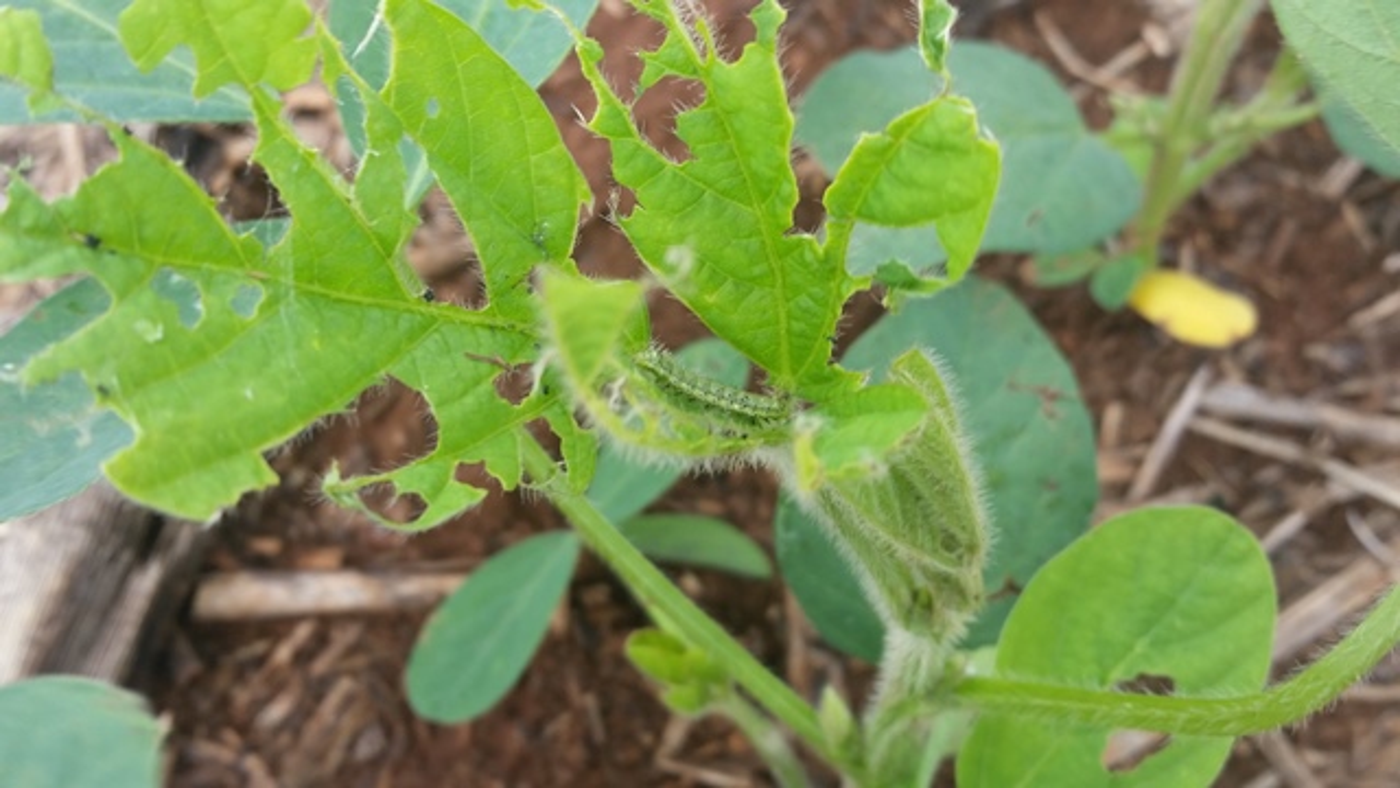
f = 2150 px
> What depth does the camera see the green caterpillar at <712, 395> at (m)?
I'd estimate 0.263 m.
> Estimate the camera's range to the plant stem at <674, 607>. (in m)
Depth: 0.328 m.
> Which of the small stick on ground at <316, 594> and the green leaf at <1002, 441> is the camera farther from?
Farther: the small stick on ground
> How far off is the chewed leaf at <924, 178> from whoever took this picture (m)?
I'd estimate 0.254 m.
